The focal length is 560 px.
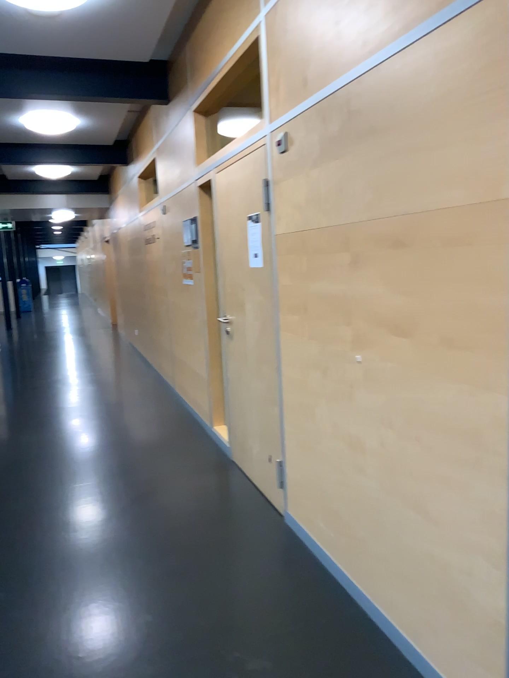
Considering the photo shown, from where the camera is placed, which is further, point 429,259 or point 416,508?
point 416,508

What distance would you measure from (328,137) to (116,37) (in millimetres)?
2513

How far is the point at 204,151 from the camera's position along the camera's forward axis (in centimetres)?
432

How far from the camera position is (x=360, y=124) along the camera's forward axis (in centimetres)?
198

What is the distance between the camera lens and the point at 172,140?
473cm

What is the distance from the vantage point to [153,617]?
90.5 inches

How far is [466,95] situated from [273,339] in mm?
1729

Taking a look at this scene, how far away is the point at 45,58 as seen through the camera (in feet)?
14.1

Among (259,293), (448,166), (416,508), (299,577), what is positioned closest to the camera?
(448,166)

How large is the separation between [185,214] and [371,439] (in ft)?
10.1

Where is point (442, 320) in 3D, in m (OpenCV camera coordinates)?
(0.56, -0.03, 1.65)

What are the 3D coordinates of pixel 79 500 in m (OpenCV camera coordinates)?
(-1.06, 1.04, 3.45)

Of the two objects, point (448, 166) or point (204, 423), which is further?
point (204, 423)

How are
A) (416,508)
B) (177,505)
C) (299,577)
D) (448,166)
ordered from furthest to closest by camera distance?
(177,505)
(299,577)
(416,508)
(448,166)

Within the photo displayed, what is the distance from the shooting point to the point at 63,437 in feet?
15.2

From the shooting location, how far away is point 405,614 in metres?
2.00

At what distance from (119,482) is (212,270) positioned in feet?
5.22

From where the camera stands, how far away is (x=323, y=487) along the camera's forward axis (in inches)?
101

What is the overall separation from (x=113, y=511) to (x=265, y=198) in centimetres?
198

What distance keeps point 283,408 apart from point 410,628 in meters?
1.23

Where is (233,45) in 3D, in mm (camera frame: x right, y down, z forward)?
(-112, -1596, 3135)

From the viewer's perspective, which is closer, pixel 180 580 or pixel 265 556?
pixel 180 580

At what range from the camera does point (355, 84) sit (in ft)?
6.54
